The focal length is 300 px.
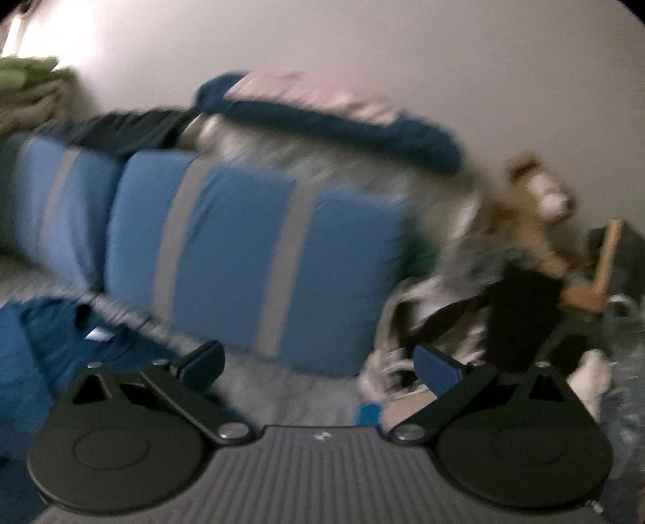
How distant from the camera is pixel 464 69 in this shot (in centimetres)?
58.3

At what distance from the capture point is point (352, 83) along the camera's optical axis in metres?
0.645

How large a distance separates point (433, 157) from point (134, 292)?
2.038ft

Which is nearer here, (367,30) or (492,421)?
(492,421)

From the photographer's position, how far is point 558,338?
0.369 m

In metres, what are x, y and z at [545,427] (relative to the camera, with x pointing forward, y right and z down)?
(0.047, 0.051, 0.035)

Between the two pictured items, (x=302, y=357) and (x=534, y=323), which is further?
(x=302, y=357)

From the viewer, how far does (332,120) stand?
1.549 feet

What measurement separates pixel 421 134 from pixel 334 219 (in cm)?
22.9

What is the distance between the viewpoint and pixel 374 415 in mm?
461

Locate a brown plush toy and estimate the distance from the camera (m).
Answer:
(531, 217), 0.579 m

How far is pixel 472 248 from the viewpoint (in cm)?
48.9

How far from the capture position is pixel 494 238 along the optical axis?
49.6 cm

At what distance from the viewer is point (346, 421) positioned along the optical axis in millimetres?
454

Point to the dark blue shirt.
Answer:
(60, 343)

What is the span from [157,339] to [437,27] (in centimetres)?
98.4

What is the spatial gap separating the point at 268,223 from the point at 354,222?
0.140 m

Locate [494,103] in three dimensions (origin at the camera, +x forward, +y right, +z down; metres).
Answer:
(0.610, 0.461, -0.452)

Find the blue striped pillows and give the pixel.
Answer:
[250, 258]

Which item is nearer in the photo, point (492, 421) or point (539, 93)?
point (492, 421)
